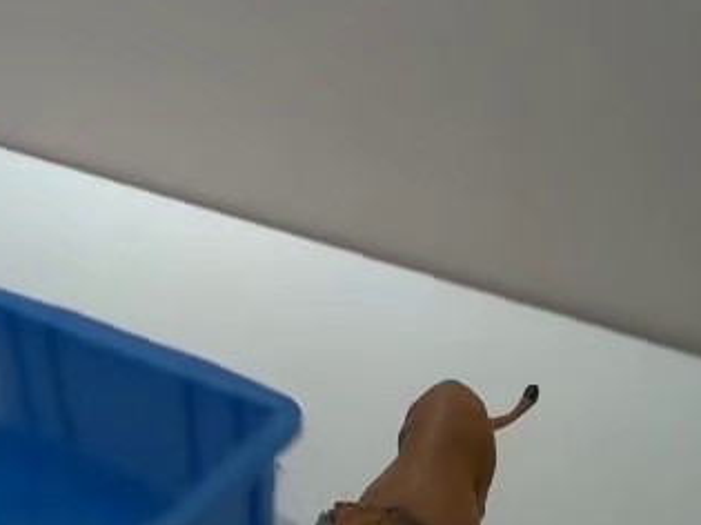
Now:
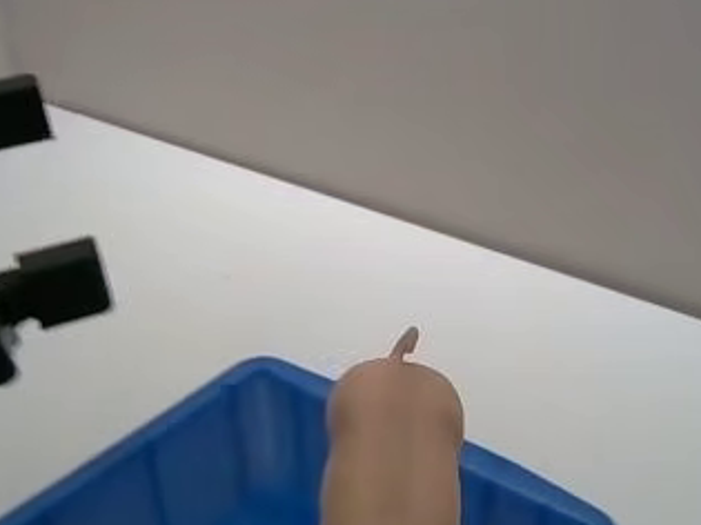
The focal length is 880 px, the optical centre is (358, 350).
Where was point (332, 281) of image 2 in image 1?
[81, 245]
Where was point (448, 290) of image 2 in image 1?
[194, 251]
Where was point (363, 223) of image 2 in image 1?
[117, 195]
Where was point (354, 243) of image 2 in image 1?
[106, 212]
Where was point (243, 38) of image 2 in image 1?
out of view
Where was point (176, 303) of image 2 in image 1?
out of view
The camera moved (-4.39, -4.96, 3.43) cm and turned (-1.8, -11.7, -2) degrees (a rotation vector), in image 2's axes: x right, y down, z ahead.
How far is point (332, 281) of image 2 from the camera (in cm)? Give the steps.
Match in image 1: (81, 245)
Lens distortion: small
Without the rotation = (81, 245) rotated by (1.8, 11.7, 2) degrees = (272, 215)
Disparity in y = 215 - 281 = -66 px
Pixels from centre = 215 - 350 = -135 px
Depth = (focal length * move down - pixels from centre * move ahead) / disparity = (880 * (-4.96) - (-135) * 3.43) / (-66) = (-4364.8 - (-463.05)) / (-66) = -3901.75 / (-66) = 59.1 cm
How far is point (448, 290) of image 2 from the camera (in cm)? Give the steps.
Match in image 1: (194, 251)
Lens distortion: small
Without the rotation = (194, 251) rotated by (1.8, 11.7, 2) degrees = (379, 222)
Disparity in x = 379 - 448 = -69 px
Pixels from centre = 379 - 358 = 21 px
Depth = (focal length * move right - pixels from centre * move ahead) / disparity = (880 * (-4.39) - 21 * 3.43) / (-69) = (-3863.2 - 72.03) / (-69) = -3935.23 / (-69) = 57.0 cm
